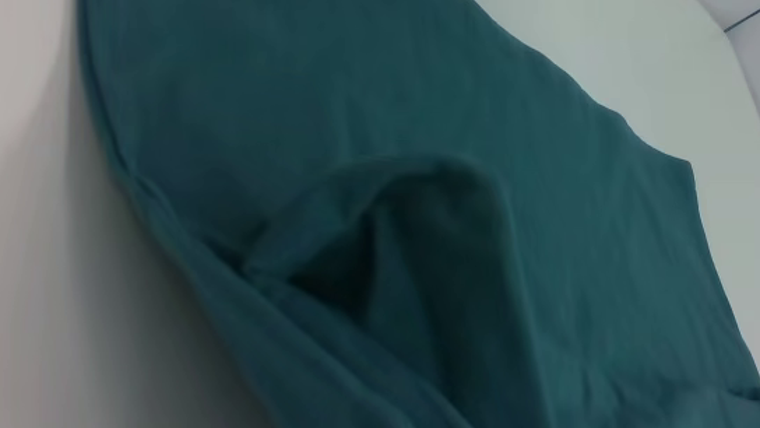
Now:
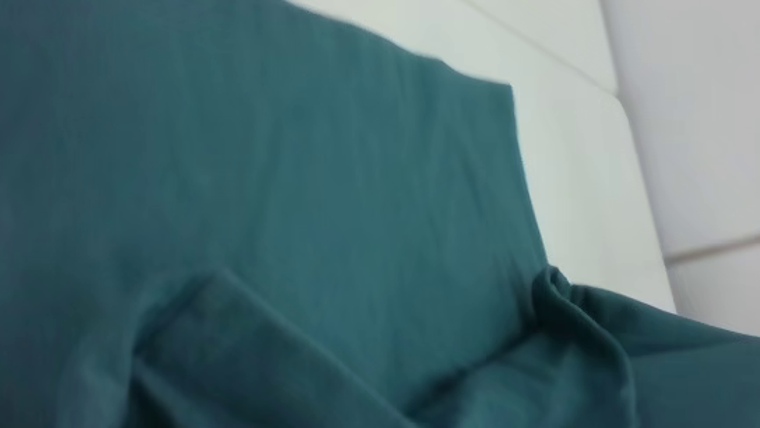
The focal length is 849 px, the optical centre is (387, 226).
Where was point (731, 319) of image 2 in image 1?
out of view
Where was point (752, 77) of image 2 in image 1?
out of view
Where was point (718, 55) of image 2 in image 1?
out of view
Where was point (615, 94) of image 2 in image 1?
out of view
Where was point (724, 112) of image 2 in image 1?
out of view
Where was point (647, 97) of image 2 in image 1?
out of view
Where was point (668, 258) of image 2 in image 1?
out of view
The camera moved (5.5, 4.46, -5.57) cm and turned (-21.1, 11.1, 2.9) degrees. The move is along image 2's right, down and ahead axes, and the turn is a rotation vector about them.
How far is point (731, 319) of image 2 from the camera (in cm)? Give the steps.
Same point in image 1: out of view, so can't triangulate
Depth by eye ≈ 88.3 cm
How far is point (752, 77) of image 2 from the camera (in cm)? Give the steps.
Same point in image 1: out of view, so can't triangulate
Depth by eye ≈ 88.2 cm
